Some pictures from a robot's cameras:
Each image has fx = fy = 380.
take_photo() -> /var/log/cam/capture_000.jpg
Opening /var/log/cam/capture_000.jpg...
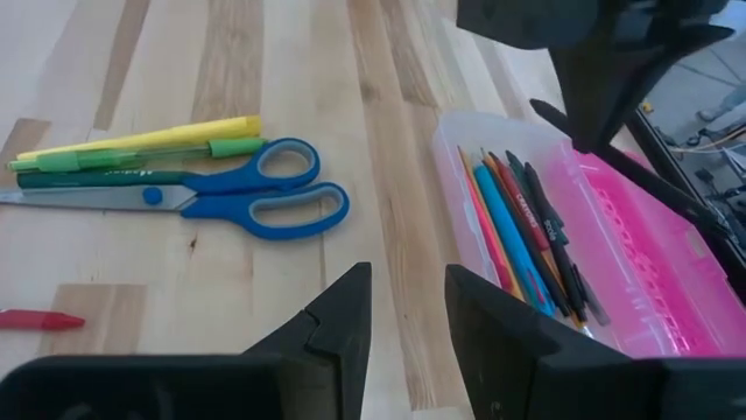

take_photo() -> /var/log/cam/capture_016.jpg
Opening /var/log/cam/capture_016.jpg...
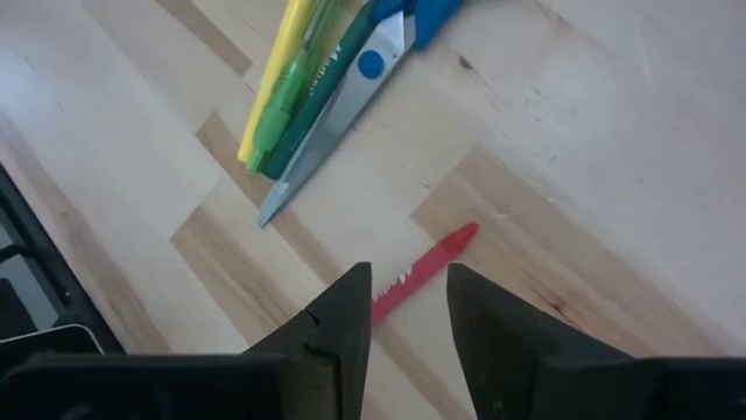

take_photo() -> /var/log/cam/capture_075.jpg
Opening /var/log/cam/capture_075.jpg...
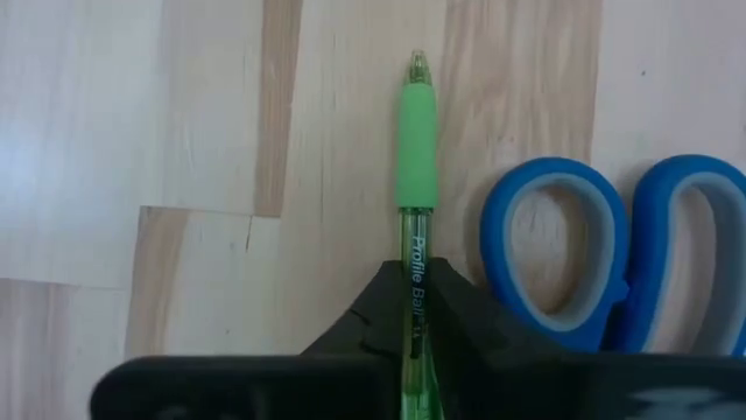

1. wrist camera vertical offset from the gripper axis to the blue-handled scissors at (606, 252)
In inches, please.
0.7 in up
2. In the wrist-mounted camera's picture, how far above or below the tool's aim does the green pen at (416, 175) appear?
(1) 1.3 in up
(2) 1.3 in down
(1)
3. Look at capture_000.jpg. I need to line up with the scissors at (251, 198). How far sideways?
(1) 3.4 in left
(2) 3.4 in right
(1)
